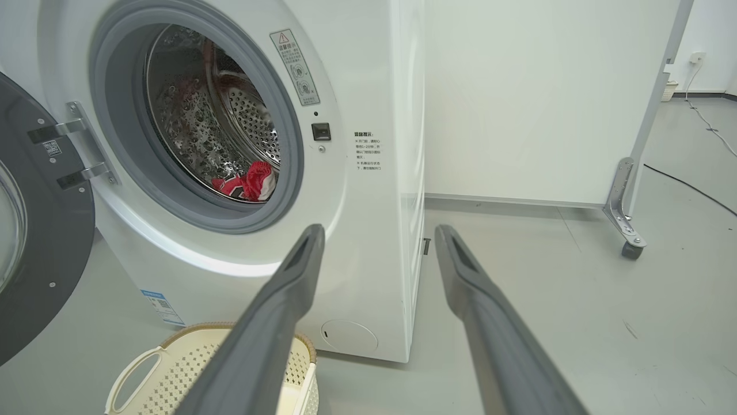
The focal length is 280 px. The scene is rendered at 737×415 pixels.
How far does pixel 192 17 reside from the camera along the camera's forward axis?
28.5 centimetres

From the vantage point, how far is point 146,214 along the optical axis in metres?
0.47

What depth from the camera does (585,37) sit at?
0.63 meters

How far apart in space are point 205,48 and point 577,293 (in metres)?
1.02

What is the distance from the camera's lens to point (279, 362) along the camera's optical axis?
6.3cm

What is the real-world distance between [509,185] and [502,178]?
0.03 m

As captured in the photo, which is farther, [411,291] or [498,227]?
[498,227]

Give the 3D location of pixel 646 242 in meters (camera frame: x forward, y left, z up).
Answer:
(0.766, -0.793, -0.108)

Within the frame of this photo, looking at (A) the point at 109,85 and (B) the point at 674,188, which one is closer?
(A) the point at 109,85

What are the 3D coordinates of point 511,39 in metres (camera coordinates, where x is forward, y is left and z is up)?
(0.669, -0.350, 0.399)

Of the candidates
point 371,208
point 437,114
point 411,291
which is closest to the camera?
point 371,208

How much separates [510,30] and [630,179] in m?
0.54

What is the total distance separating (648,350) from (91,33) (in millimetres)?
1031

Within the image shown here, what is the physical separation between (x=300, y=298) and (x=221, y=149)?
71.6 centimetres

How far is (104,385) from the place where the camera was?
0.54m

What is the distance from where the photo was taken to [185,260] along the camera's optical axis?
484 millimetres

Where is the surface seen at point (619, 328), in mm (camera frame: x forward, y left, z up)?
(564, -527, -257)

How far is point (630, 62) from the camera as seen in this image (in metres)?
0.63

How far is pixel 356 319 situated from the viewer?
46.5cm

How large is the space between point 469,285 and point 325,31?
26.4 cm

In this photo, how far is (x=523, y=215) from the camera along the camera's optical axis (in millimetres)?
934

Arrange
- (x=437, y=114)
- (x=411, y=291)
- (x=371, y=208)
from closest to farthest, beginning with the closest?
(x=371, y=208) < (x=411, y=291) < (x=437, y=114)
